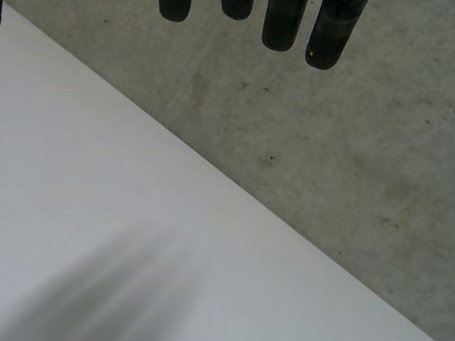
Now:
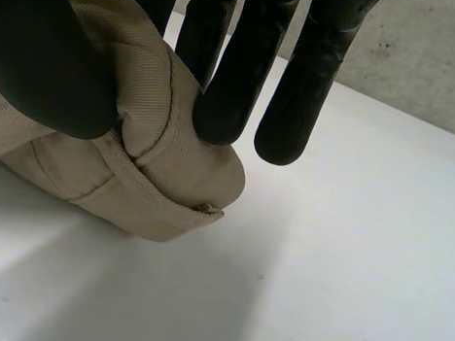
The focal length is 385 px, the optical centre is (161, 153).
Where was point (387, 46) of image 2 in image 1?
[271, 158]
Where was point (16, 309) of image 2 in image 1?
out of view
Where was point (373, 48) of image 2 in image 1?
[261, 157]
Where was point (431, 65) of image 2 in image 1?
[301, 182]
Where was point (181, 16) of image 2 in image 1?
hidden
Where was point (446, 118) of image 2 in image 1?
[307, 227]
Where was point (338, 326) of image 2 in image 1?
out of view
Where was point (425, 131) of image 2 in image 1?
[285, 238]
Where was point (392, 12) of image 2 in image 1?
[278, 131]
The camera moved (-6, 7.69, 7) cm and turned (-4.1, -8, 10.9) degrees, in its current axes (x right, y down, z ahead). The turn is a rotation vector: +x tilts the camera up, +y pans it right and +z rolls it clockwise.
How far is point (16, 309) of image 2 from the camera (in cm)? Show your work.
In image 1: out of view, so can't triangulate
Depth by eye ~ 13.7 cm
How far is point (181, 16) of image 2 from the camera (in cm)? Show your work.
In image 1: hidden, so can't triangulate
Depth by eye ~ 70.7 cm
